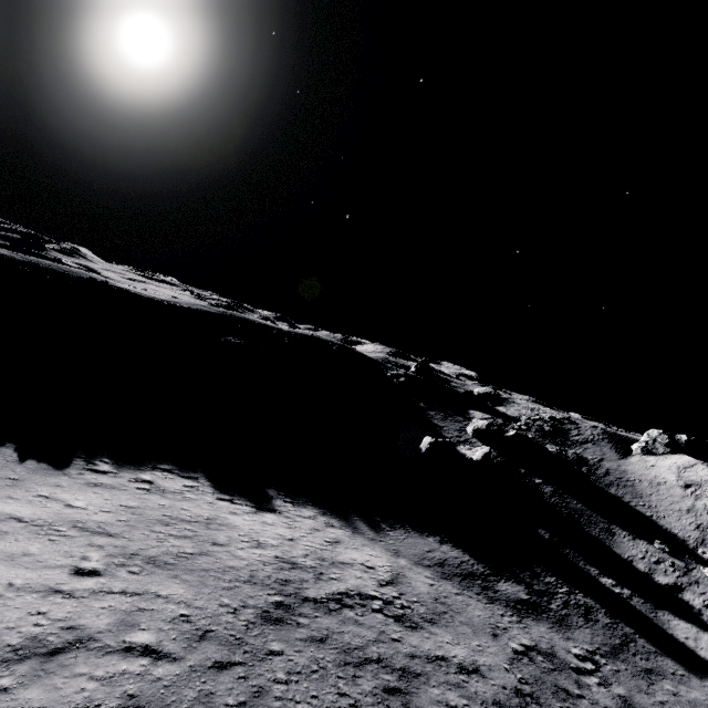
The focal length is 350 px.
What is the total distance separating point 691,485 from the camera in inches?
1208

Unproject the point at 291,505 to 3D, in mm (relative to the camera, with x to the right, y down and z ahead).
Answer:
(-3504, 8465, 19844)

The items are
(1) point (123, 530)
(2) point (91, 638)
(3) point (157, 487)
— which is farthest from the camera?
(3) point (157, 487)

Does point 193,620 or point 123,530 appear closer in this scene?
point 193,620

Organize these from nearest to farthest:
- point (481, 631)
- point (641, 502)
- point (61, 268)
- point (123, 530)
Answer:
point (123, 530)
point (481, 631)
point (641, 502)
point (61, 268)

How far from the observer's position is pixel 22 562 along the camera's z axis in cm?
1039

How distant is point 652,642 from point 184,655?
2285 centimetres

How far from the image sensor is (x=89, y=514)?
43.9 feet

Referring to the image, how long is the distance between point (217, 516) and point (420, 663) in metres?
9.99

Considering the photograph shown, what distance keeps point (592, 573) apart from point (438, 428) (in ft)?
57.2

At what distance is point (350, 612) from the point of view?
43.0 ft

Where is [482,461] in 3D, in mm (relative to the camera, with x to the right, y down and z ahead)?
(11326, 9479, 31109)

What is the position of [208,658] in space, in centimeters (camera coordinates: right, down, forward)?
(-385, 807, 938)

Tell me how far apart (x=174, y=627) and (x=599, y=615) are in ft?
70.3

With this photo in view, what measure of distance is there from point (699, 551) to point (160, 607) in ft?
110

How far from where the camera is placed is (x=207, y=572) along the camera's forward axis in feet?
40.9

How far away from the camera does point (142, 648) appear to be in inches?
356

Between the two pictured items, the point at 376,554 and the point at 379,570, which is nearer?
the point at 379,570

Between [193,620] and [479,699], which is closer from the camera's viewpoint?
[193,620]

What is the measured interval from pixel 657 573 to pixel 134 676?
97.5ft

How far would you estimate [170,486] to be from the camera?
57.0 ft

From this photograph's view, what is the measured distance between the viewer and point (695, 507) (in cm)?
2833

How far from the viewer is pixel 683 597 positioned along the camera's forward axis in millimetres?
21406
